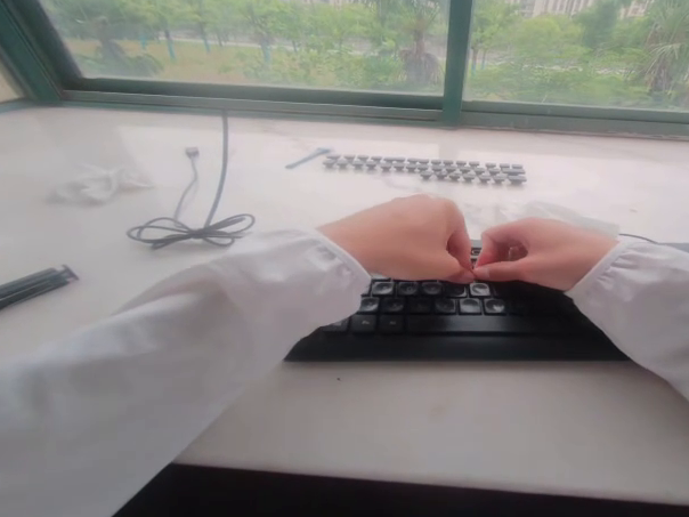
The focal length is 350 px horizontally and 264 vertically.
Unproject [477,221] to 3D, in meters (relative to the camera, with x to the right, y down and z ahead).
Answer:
(0.151, -0.054, 0.385)

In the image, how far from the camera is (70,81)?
92.8 centimetres

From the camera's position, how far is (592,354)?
227mm

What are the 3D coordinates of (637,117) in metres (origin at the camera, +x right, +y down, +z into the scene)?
(0.630, -0.396, 0.578)

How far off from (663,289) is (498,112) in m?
0.673

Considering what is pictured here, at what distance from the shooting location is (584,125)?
24.52 inches

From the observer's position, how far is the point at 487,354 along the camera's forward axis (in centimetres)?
24.5

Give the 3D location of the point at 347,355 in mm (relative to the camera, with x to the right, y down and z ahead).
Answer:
(6, 83, 267)

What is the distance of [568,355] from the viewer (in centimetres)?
23.0

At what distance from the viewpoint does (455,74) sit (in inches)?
22.49

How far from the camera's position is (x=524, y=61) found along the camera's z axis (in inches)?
176.00

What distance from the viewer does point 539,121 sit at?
0.649 m

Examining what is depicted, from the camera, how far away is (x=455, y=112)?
2.164ft
